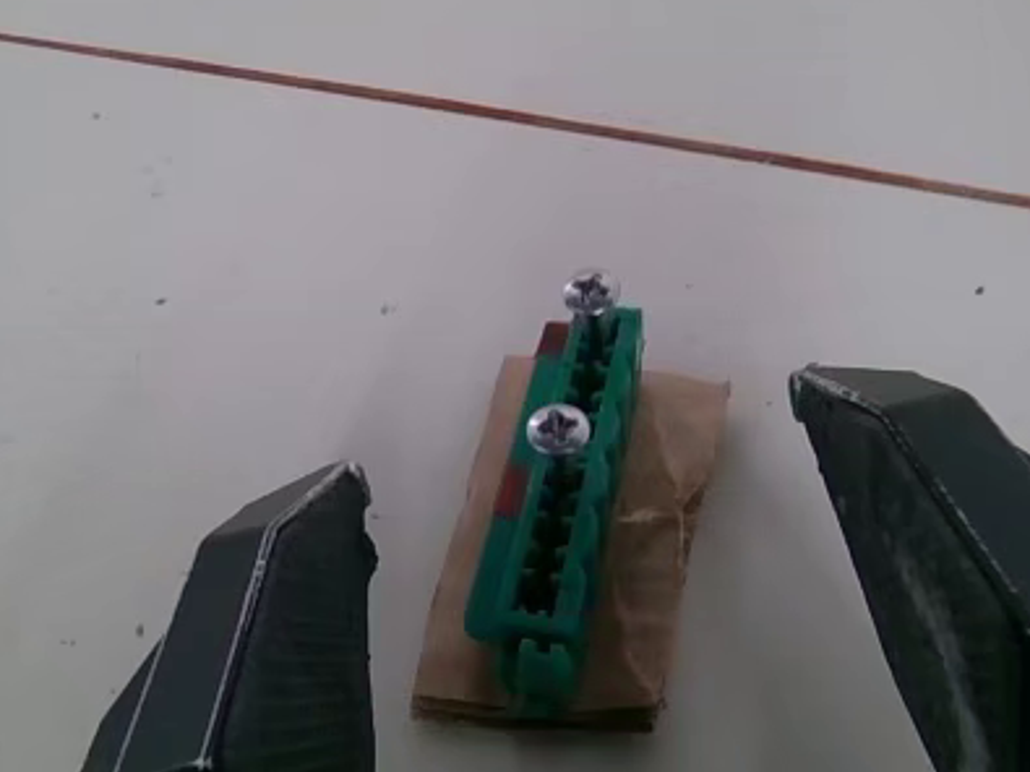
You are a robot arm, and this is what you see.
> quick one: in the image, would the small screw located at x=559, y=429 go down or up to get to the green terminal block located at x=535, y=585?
down
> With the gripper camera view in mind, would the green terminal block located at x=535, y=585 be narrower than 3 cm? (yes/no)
yes
